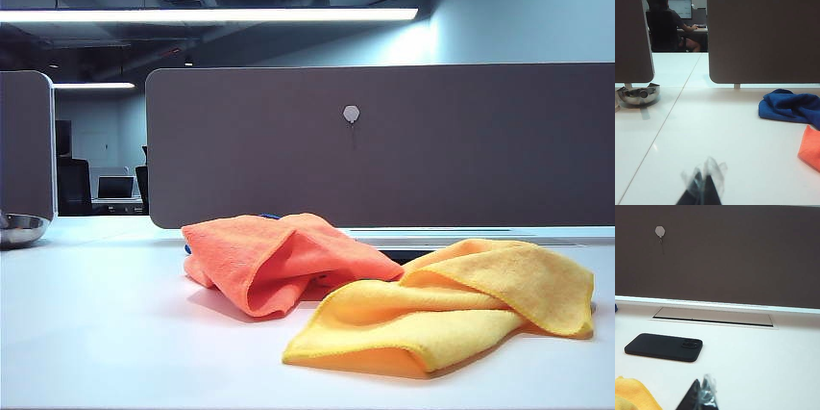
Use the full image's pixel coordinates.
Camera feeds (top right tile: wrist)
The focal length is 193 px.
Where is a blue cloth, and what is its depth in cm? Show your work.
Position in the image: (797, 109)
Opposite edges: (799, 122), (805, 93)
Apparent size = √((805 - 799)² + (122 - 93)²) = 30 px
Real size ≈ 7.9 cm
Depth = focal length · real size / apparent size = 193 · 7.9 / 30 = 50.8 cm
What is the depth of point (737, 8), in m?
0.594
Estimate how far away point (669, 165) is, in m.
0.352
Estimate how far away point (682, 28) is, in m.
3.172
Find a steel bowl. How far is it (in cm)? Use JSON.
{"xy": [638, 94], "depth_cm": 55.7}
